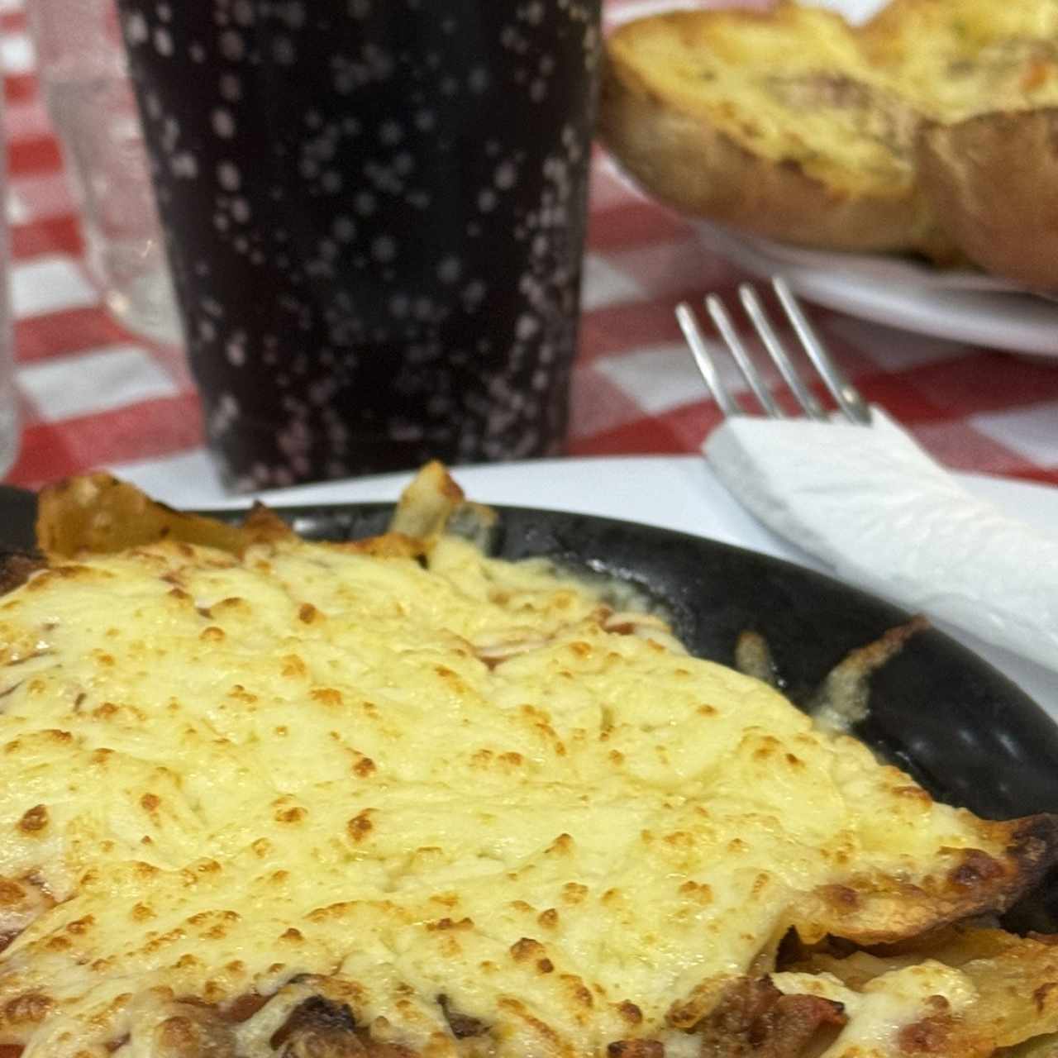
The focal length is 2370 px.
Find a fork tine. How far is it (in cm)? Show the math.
Location: (822, 358)
Edges: (774, 278), (864, 426)
Size in pixels = √((864 - 774)² + (426 - 278)²) = 173 px
Physical size ≈ 3.1 cm
Depth = focal length · physical size / size in pixels = 2370 · 3.1 / 173 = 42.5 cm
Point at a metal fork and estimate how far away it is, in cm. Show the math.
Location: (775, 351)
Edges: (676, 307), (869, 412)
Size in pixels = √((869 - 676)² + (412 - 307)²) = 220 px
Physical size ≈ 3.9 cm
Depth = focal length · physical size / size in pixels = 2370 · 3.9 / 220 = 42.0 cm
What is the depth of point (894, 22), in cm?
54.2
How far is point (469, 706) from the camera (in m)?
0.323
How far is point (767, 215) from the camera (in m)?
0.471
